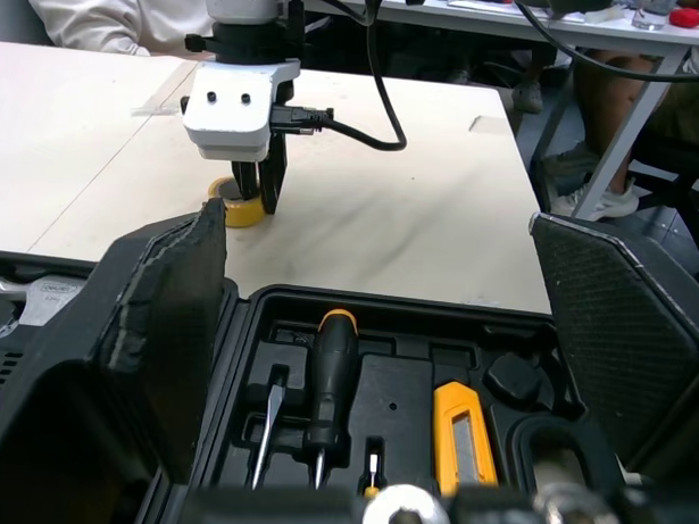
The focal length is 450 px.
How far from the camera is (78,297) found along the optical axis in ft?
0.197

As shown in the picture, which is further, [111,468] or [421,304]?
[421,304]

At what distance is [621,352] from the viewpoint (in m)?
0.068

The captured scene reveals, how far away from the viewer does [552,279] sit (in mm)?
91

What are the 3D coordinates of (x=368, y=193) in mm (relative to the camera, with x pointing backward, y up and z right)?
(-447, 68, 19)

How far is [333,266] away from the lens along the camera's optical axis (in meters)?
0.354

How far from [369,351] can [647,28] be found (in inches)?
41.28

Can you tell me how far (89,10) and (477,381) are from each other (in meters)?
0.911

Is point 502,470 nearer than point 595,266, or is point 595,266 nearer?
point 595,266

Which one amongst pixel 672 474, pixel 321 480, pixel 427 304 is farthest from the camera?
pixel 427 304

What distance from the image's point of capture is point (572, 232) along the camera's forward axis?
8.3cm

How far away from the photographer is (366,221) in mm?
408

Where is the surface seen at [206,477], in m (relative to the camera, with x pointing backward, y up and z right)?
(-0.200, -0.098, -0.065)

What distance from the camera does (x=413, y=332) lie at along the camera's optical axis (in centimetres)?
28.3

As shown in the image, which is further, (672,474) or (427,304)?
(427,304)

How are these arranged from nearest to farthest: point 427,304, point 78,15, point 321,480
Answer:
point 321,480 < point 427,304 < point 78,15

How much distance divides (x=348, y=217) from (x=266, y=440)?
236mm

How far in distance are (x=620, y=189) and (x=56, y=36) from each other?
1480mm

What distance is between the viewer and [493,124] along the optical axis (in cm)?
60.7

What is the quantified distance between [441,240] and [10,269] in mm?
330

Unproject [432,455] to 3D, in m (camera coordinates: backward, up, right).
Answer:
(-0.222, -0.097, 0.042)

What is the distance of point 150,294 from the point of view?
0.060 m

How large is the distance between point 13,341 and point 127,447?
10.42 inches
